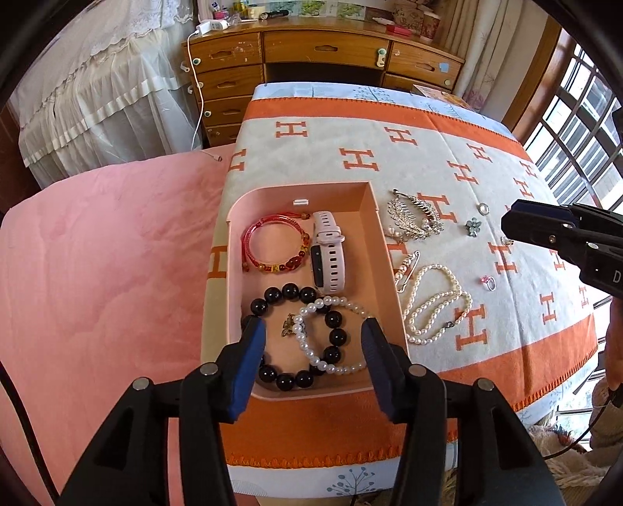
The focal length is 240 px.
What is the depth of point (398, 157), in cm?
30.1
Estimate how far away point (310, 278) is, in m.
0.221
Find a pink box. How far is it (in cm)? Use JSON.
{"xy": [384, 249], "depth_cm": 19.0}
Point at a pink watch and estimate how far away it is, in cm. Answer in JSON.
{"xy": [329, 256], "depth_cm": 17.4}
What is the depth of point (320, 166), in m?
0.285
